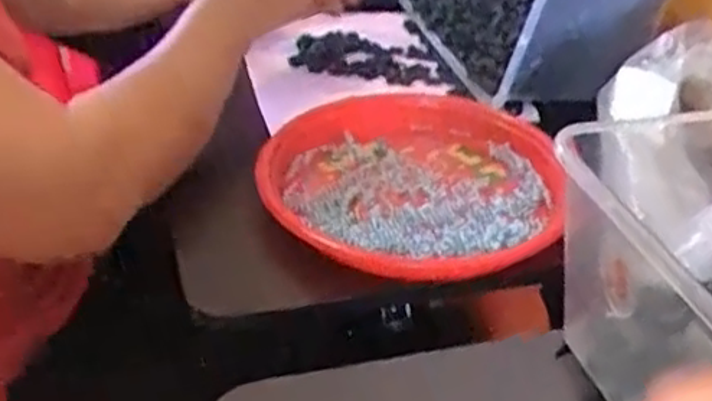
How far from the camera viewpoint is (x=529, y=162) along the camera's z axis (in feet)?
2.384

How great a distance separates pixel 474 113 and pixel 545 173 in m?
0.105

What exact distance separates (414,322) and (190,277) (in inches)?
6.77

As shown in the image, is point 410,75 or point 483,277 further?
point 410,75

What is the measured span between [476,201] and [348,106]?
0.155 m

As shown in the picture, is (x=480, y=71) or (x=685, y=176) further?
(x=480, y=71)

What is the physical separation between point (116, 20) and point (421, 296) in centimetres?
65.7

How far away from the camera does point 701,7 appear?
0.778 metres

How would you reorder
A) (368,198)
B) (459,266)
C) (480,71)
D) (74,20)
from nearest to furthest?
(459,266), (368,198), (480,71), (74,20)

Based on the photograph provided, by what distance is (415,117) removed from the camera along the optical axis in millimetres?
770

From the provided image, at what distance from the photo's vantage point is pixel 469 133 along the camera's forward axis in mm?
765

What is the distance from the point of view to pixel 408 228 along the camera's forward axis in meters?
0.642

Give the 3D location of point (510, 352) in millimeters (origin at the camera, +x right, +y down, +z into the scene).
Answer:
(98, 97, 543)

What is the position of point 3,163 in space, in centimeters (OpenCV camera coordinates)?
(-27.2, -2.9, 68.9)

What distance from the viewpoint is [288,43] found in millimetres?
959

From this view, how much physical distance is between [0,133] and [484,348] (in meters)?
0.389

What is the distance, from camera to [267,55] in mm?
983

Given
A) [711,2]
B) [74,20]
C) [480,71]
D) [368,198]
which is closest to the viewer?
[368,198]

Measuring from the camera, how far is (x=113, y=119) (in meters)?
0.623

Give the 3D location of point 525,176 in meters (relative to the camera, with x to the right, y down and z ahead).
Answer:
(0.140, -0.020, 0.706)

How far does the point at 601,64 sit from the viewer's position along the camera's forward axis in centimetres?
80.1

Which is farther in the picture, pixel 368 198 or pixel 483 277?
pixel 368 198

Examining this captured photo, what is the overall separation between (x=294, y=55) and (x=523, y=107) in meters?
0.307
